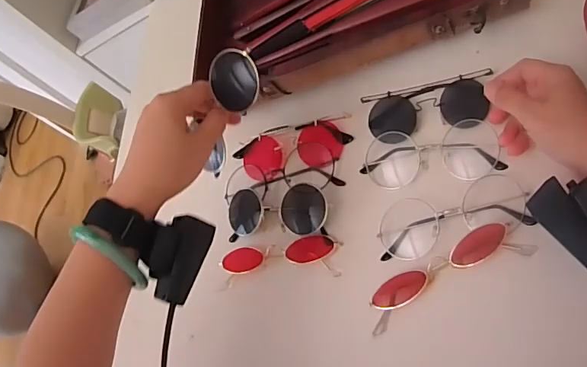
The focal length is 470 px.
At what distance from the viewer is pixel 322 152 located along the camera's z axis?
1.499ft

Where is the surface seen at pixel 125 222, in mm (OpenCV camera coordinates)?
(-118, 31, 320)

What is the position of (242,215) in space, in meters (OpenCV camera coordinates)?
(-0.052, 0.034, 0.484)

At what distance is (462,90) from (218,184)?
0.863 feet

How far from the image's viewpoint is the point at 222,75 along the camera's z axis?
0.38m

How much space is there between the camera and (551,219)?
28.0 cm

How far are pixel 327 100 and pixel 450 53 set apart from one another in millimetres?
131

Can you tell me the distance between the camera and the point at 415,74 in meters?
0.43

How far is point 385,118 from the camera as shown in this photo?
0.43 metres

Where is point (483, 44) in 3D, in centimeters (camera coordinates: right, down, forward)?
(18.3, -12.7, 40.9)

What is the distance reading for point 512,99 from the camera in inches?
12.82

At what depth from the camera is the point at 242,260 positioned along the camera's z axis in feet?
1.49

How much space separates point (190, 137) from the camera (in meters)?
0.35

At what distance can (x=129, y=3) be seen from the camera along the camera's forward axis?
2.417 feet
